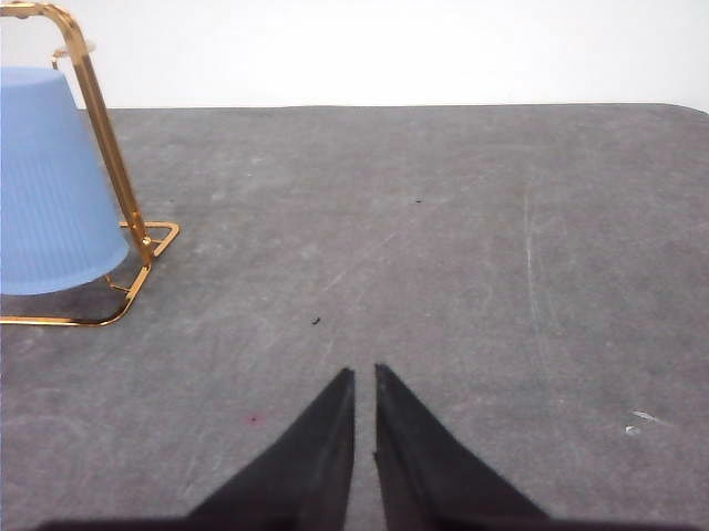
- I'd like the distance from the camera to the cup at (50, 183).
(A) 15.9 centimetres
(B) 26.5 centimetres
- B
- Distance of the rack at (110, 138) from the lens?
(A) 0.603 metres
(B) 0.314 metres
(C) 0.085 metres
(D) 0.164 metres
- B
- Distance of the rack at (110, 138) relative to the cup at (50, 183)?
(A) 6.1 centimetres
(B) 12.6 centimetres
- A
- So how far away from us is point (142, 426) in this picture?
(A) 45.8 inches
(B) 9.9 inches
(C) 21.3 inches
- B
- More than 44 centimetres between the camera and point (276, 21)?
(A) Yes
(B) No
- A
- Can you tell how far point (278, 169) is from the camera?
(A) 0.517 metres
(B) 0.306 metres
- A
